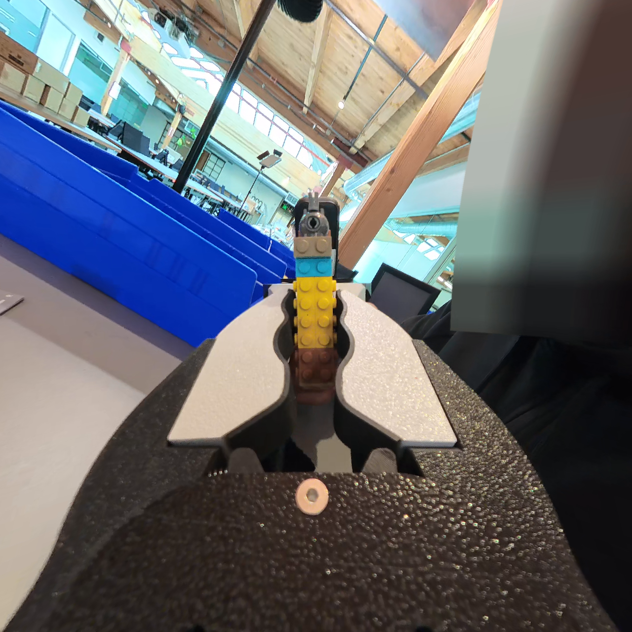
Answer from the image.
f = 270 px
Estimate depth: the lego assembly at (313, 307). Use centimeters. 11.7
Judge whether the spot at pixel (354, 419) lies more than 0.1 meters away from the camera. no
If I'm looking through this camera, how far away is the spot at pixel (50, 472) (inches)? 4.7
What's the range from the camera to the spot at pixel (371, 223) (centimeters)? 172.7
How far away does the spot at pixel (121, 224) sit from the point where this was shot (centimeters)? 23.4
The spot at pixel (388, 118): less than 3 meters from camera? no
